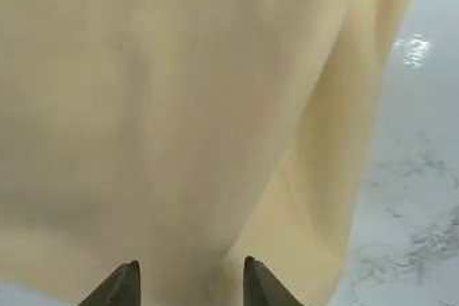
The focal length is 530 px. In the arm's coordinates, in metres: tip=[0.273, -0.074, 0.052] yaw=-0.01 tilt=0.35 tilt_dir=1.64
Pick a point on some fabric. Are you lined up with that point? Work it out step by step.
Fabric: at (33, 82)
Spot straight below the gripper: (193, 213)
Offset right in the picture ~ -0.048 m
Offset up in the picture ~ 0.043 m
Picture right, in the arm's axes = (cos(yaw), sin(yaw)) = (cos(-0.01), sin(-0.01)) = (1.000, -0.010)
Picture up, in the arm's axes = (-sin(yaw), cos(yaw)) = (0.010, 1.000)
Move = offset right * picture right + offset up * picture up = -0.048 * (1.000, -0.010) + 0.043 * (0.010, 1.000) = (-0.048, 0.043) m
Goal = tip + move = (0.273, -0.074) + (-0.048, 0.043) = (0.225, -0.031) m
Distance to move = sqrt((-0.048)**2 + 0.043**2) = 0.064 m
Lined up (within 0.02 m)? 0.064 >= 0.02, so no
